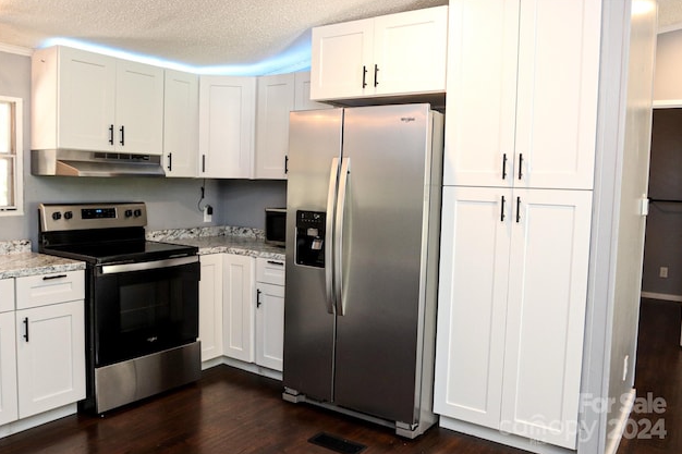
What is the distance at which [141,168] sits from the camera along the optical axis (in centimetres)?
374

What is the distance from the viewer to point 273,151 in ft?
13.4

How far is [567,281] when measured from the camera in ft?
8.71

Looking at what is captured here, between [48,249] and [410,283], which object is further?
[48,249]

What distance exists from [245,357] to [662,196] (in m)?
5.47

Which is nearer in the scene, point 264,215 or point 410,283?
point 410,283

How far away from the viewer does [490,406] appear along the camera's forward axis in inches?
114

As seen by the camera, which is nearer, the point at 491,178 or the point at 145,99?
the point at 491,178

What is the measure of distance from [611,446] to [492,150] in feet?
5.29

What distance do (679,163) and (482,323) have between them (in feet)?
16.7

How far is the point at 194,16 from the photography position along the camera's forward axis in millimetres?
3139

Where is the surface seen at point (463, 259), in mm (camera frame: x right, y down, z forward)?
(652, 174, 2939)

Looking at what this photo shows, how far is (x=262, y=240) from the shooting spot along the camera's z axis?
4.51 meters

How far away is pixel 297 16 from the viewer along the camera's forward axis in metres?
3.23

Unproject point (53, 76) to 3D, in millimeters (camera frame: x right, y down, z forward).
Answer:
(-1716, -899, 3305)

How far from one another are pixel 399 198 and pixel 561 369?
1159 mm

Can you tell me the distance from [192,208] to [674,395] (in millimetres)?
3768

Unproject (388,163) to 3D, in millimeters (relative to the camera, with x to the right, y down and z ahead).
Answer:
(252, -335, 2932)

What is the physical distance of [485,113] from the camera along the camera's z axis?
283 centimetres

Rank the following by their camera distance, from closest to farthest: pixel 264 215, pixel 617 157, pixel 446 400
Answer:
1. pixel 617 157
2. pixel 446 400
3. pixel 264 215

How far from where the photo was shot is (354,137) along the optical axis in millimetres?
3034

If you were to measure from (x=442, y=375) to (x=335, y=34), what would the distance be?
2070 millimetres

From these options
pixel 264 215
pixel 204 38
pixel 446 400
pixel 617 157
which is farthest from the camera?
pixel 264 215
